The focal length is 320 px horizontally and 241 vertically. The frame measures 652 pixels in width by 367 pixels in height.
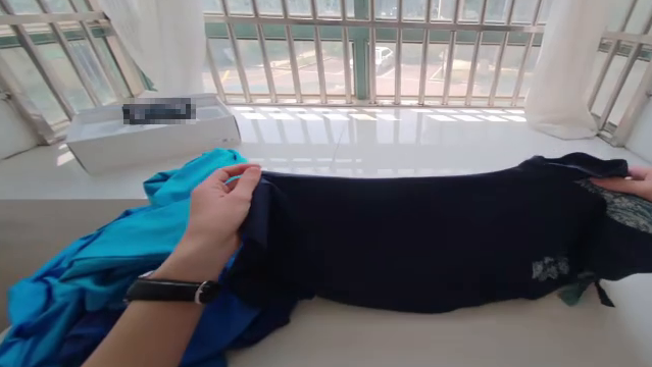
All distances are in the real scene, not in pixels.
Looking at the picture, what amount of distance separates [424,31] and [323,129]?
2.302 ft

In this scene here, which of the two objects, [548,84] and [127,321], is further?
[548,84]

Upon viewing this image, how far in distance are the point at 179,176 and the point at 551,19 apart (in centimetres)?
119.2

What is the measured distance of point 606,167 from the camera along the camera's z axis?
1.005ft

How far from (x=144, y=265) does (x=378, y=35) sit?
106.1 centimetres

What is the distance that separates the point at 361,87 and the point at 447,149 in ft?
1.674

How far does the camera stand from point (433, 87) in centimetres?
114.5

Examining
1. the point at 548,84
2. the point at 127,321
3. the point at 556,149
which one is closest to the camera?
the point at 127,321

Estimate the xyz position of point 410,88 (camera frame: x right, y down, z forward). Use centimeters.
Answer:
(32.5, -49.3, 117.3)

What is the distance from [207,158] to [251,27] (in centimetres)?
83.7

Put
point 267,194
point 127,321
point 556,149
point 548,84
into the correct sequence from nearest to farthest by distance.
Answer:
1. point 127,321
2. point 267,194
3. point 548,84
4. point 556,149

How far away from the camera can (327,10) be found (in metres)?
1.052

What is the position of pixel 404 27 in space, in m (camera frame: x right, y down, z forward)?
(0.259, -0.729, 0.984)

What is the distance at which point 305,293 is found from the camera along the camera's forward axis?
468mm

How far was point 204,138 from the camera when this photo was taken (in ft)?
3.477

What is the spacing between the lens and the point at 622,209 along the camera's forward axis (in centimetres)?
30.1

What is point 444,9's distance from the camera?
0.899 metres

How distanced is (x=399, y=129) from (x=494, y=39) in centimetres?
61.8

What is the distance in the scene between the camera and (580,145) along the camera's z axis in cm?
89.0

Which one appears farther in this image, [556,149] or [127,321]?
[556,149]

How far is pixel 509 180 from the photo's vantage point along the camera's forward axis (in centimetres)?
35.0

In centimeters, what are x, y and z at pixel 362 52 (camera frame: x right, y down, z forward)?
(12.1, -65.7, 112.2)
